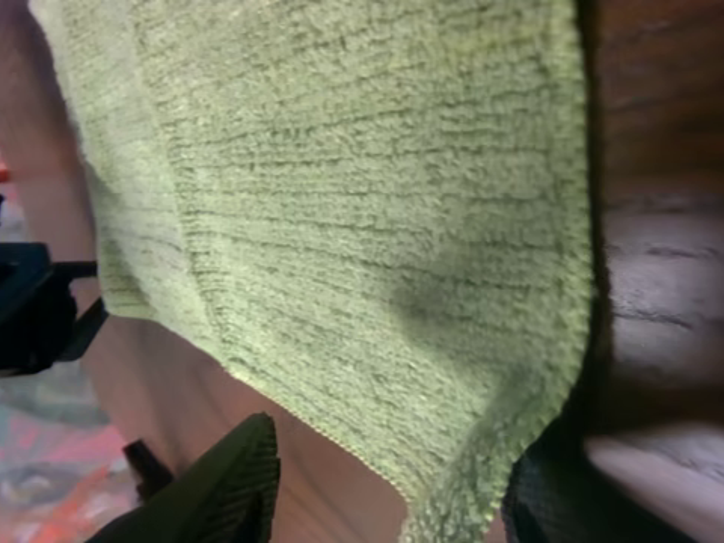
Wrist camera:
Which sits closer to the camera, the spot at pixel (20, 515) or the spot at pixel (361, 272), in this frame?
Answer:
the spot at pixel (361, 272)
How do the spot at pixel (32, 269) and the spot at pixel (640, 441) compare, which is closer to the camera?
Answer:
the spot at pixel (640, 441)
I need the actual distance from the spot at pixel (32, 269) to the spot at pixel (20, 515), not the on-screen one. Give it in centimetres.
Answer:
110.0 cm
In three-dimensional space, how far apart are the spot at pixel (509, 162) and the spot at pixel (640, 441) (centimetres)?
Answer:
4.6 cm
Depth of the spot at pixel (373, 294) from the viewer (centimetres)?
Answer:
10.6 cm
